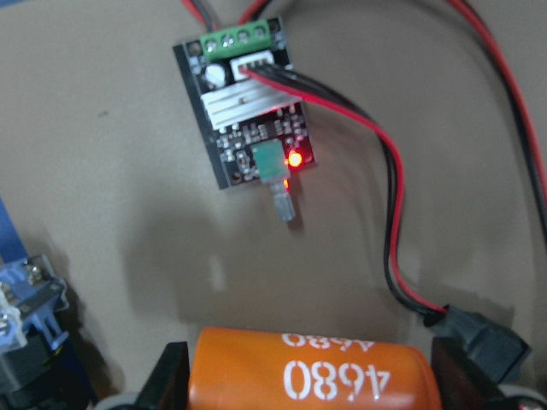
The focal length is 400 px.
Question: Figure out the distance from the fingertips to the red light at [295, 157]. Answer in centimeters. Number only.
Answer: 7.8

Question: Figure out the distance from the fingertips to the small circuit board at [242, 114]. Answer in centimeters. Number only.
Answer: 9.6

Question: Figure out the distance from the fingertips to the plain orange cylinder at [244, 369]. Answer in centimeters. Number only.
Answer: 5.3

